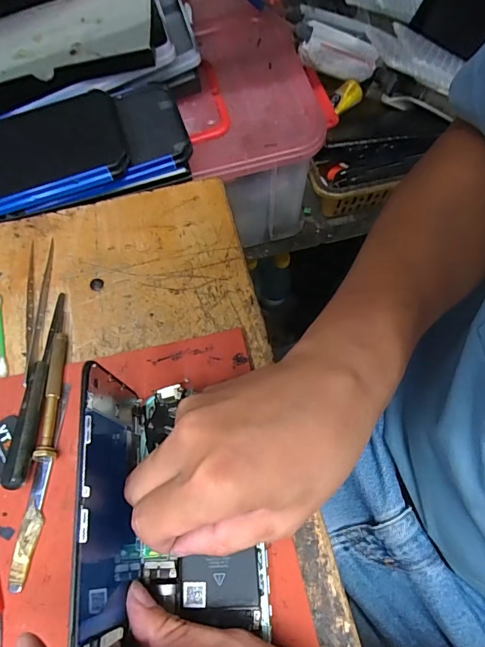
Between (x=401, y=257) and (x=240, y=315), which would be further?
(x=240, y=315)

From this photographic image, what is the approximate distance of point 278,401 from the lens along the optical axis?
19.8cm

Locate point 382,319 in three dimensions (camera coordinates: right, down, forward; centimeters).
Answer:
(7.4, -0.1, 23.1)

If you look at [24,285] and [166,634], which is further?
[24,285]

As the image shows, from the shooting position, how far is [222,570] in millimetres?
223

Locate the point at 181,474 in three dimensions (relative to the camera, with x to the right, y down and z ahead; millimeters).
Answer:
(-27, 67, 177)

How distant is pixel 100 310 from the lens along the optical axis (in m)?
0.317

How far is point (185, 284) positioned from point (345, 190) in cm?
28.2

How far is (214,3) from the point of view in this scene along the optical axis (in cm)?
50.5

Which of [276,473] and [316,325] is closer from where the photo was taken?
[276,473]

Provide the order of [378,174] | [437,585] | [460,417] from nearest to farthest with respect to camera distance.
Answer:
[460,417], [437,585], [378,174]

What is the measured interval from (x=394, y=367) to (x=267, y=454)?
84 mm

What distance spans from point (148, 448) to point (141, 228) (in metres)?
0.185

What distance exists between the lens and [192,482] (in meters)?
0.171

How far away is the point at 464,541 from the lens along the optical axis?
12.34 inches

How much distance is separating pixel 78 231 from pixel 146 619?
28.6cm

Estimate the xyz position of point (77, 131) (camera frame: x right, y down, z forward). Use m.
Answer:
(-0.146, -0.167, 0.382)

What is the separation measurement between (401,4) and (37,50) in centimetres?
44.2

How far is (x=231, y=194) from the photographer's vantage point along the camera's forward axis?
47.9cm

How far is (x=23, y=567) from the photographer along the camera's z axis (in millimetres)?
226

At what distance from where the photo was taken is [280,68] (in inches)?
18.73

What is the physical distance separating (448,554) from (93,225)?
39.9 cm

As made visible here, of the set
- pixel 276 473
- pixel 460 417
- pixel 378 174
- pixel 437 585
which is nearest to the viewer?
pixel 276 473
